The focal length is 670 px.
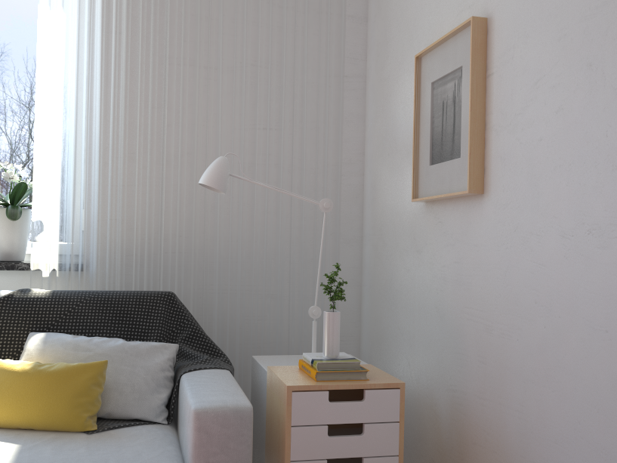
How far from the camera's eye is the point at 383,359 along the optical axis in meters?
2.76

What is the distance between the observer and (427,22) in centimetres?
242

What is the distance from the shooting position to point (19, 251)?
2.77 m

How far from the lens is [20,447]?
1.82 meters

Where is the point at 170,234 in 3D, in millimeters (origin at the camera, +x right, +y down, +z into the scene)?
(-577, 13, 2791)

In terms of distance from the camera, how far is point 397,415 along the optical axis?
192 centimetres

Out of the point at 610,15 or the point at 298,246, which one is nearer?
the point at 610,15

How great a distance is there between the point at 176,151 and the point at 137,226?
35 centimetres

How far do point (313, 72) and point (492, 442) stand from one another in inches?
68.1

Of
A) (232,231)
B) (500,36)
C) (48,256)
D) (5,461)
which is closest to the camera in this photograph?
(5,461)

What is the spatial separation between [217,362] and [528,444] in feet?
3.55

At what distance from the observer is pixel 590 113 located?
1525 millimetres

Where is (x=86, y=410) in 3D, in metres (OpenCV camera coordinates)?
(-0.66, 0.53, 1.98)

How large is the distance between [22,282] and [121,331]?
0.58m

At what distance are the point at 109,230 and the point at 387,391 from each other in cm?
140

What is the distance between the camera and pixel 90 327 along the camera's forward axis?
7.88 feet

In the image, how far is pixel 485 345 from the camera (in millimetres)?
1947

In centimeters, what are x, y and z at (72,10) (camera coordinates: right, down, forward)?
(-95, -89, 270)

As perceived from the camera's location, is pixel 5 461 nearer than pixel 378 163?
Yes

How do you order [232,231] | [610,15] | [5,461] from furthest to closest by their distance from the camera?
[232,231] → [5,461] → [610,15]

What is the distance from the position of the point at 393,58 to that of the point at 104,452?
1.84 meters

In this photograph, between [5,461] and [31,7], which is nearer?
[5,461]

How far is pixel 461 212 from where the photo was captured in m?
2.12
